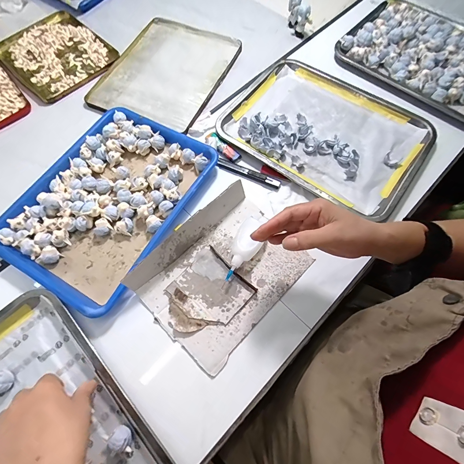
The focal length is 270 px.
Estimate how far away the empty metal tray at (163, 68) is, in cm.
59.1
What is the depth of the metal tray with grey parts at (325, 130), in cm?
50.7
